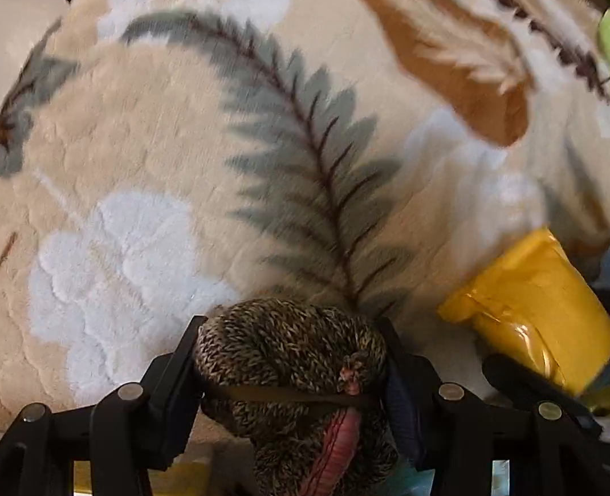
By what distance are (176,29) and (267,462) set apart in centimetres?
20.2

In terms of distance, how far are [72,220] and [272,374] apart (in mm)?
115

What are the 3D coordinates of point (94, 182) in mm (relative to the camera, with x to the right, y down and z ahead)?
(-96, -29, 137)

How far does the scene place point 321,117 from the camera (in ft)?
0.522

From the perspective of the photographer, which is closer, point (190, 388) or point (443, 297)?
point (190, 388)

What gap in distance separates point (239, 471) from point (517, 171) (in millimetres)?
209

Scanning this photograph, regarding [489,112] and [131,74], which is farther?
[489,112]

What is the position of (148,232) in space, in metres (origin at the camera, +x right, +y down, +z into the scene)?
(-0.066, -0.006, 0.138)

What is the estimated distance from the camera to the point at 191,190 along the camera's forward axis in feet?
0.471

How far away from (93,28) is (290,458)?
0.785 feet

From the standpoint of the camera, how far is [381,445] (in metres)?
0.093

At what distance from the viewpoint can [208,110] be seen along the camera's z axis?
0.151m

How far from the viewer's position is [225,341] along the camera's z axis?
9.1cm

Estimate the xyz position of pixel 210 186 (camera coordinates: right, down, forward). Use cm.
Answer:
(-4.1, -2.6, 14.5)

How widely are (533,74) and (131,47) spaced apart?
0.890 ft

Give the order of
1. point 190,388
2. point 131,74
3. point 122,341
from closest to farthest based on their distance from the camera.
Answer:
point 190,388 → point 122,341 → point 131,74

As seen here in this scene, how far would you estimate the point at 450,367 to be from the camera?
15.0 cm

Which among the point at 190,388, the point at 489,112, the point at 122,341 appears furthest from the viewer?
the point at 489,112

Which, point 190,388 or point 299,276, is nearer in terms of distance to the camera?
point 190,388

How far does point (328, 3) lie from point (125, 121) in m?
0.135

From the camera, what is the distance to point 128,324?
130 millimetres

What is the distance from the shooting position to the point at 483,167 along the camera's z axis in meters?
0.169

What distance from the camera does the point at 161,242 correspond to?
0.453 ft
